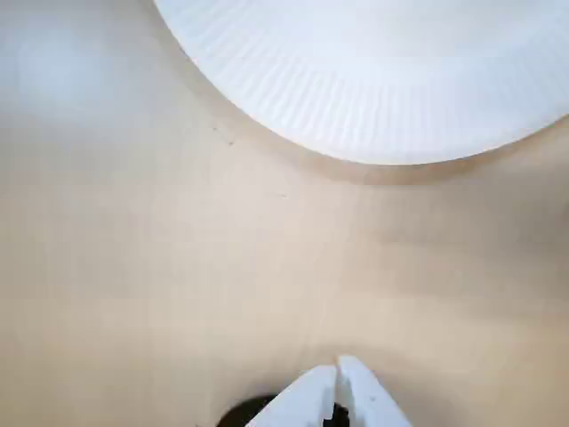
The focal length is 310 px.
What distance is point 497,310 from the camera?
0.130 m

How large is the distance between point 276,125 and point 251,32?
29mm

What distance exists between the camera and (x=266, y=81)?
100 mm

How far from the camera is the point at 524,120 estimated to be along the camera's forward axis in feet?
0.329

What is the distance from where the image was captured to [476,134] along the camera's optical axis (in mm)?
103

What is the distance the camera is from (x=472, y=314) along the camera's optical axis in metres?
0.132

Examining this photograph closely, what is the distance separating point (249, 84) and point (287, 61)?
0.014m

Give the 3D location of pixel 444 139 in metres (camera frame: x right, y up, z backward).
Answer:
(0.062, 0.031, -0.103)

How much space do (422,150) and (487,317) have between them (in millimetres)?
81

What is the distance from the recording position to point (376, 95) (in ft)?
0.340

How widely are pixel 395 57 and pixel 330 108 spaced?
27mm

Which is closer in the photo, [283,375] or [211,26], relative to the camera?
[211,26]

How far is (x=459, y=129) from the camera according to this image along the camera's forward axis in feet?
0.338

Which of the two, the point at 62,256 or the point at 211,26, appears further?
the point at 62,256

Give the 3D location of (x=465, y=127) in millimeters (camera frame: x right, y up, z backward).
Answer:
(68, 35, -103)

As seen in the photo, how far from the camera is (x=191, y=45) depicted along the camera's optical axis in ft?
0.310

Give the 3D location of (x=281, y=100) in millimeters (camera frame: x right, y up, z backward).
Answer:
(7, 43, -101)

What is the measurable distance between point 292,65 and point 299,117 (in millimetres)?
17

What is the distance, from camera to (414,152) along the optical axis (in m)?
0.104

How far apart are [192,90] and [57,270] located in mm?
101

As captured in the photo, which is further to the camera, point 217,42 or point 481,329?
point 481,329
